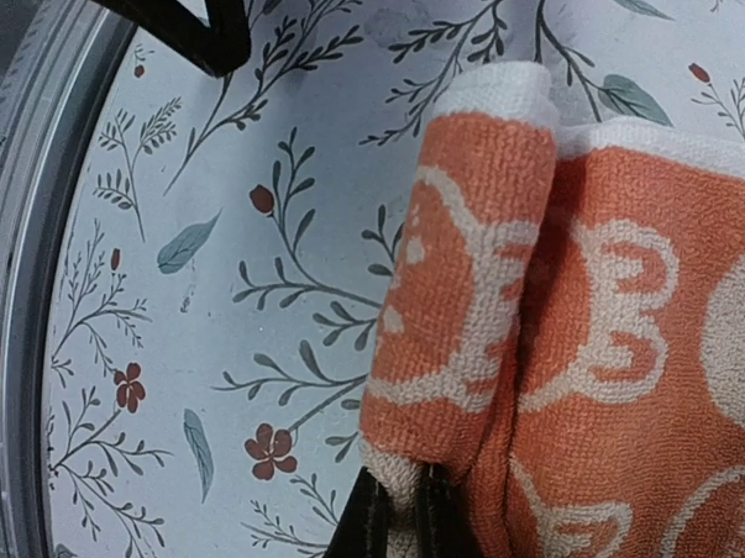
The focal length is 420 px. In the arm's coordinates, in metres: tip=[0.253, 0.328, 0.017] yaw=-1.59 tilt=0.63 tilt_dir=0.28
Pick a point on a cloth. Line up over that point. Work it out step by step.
Cloth: pixel (583, 338)
Where the gripper would land: (402, 479)
Offset right in the picture: about 0.043 m
Offset up in the picture: about 0.034 m
Picture right, in the arm's axes = (cos(yaw), sin(yaw)) = (cos(-1.59), sin(-1.59)) = (-0.019, -1.000)
Picture up, in the arm's axes = (-sin(yaw), cos(yaw)) = (1.000, -0.019)
Move = offset right * picture right + offset up * picture up = 0.043 * (-0.019, -1.000) + 0.034 * (1.000, -0.019) = (0.033, -0.044) m
Target = tip + move = (0.253, 0.328) + (0.033, -0.044) = (0.286, 0.284) m
Distance to move = sqrt(0.033^2 + (-0.044)^2) = 0.055 m
Lined up before moving (within 0.02 m)? 0.055 >= 0.02, so no
